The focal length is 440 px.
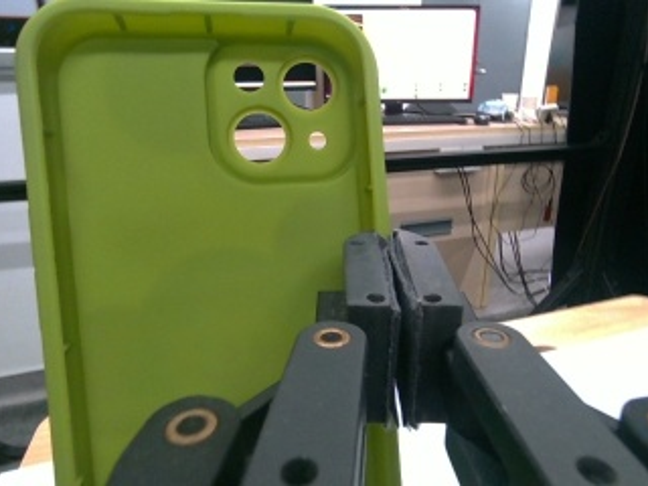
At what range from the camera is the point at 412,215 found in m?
1.59

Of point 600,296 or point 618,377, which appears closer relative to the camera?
point 618,377

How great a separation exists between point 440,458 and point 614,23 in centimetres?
136.6

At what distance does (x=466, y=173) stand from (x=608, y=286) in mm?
605

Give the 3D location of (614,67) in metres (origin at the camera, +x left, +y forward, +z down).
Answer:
(-0.846, 1.235, -0.510)

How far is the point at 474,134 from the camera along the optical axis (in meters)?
1.51

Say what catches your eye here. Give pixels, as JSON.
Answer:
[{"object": "case", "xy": [185, 254]}]

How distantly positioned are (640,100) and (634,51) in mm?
136

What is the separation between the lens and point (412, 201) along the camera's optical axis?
5.148 ft

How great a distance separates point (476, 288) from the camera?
5.901 feet

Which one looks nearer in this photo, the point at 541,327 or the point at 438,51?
the point at 541,327

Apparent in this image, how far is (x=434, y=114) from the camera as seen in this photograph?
1.80m

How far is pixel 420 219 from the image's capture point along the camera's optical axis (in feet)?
5.28

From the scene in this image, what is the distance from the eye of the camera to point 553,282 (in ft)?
4.97

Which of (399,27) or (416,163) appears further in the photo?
(399,27)

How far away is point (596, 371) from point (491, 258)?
1.34 metres

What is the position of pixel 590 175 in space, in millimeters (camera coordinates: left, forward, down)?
(-838, 1343, -213)

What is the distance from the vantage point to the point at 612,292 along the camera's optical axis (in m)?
1.41
